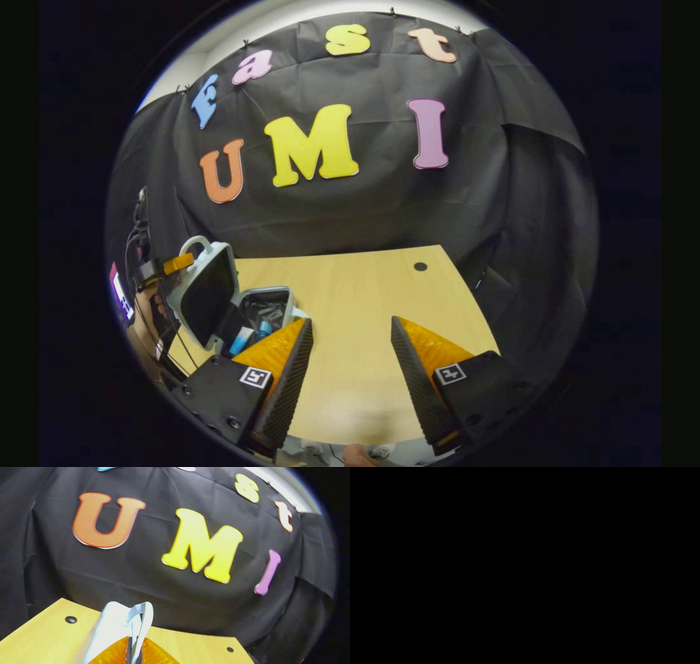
- measured depth of the spot at pixel (x=43, y=534): 42.4cm
- the spot at pixel (x=159, y=543) camera depth: 58.2cm
- which nearer the spot at pixel (x=72, y=583) or the spot at pixel (x=204, y=505): the spot at pixel (x=72, y=583)
- depth to the spot at pixel (x=199, y=498): 60.9cm
- depth to the spot at pixel (x=190, y=520): 60.5cm
- distance camera to the spot at pixel (x=85, y=597): 52.9cm
